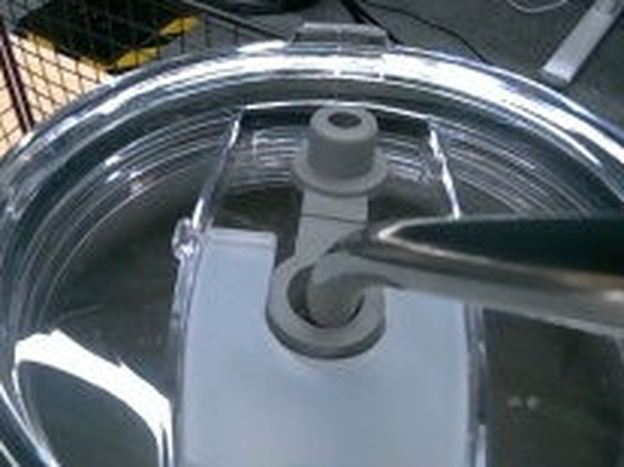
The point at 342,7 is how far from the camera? 179.6 centimeters
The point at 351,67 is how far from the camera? 12.2 centimeters
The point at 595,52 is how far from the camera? 173.3 centimeters
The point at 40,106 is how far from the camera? 43.8 centimeters
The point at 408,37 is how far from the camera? 172.0 centimeters
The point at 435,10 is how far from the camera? 181.8 centimeters
